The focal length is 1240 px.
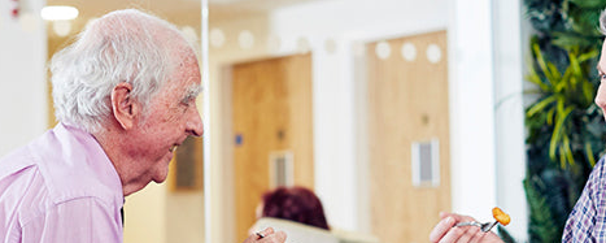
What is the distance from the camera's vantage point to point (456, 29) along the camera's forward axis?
15.4ft

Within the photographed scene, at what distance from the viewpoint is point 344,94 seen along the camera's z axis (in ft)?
15.7

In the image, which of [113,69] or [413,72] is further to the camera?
[413,72]

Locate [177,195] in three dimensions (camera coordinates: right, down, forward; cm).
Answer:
(-47, 28, 467)

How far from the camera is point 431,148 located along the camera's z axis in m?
4.84

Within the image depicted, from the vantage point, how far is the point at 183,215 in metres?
4.67

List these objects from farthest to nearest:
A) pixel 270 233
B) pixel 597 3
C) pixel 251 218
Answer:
pixel 251 218, pixel 597 3, pixel 270 233

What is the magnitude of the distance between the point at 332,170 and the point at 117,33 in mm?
2728

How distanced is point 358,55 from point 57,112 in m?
2.76

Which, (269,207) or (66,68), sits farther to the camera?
(269,207)

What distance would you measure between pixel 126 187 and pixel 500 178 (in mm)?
2529

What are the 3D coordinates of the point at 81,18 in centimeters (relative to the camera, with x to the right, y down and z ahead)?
(-83, -38, 463)

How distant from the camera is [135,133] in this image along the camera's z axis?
2066mm

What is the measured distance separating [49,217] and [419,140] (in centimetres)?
312

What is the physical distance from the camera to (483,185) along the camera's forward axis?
14.7ft

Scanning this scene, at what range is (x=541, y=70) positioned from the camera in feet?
14.3

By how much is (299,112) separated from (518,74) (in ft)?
2.80

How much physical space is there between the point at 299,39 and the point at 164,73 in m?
2.69

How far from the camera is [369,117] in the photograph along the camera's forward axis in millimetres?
4802

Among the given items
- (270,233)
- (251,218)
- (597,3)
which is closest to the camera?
(270,233)

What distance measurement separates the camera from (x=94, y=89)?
2.04m

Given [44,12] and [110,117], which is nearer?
[110,117]

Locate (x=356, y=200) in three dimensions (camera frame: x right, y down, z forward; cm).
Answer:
(20, 30, 476)
